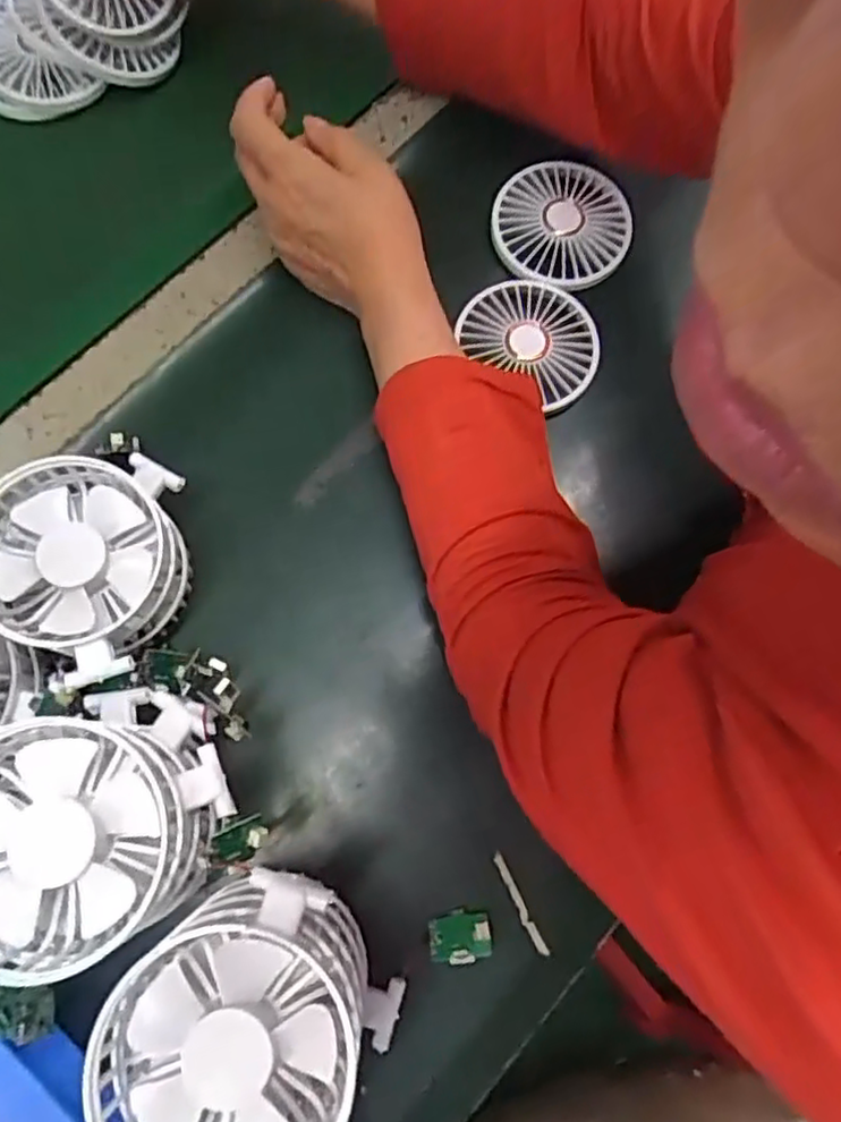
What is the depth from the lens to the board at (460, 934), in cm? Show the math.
Opposite edges: (428, 938), (493, 938)
Actual span across the view ~ 3.3 cm
Span in pixels = 493 - 428 = 65 px
Focal length ~ 750 px
Distance from the camera = focal length * actual span / span in pixels = 750 * 3.3 / 65 = 38.1 cm
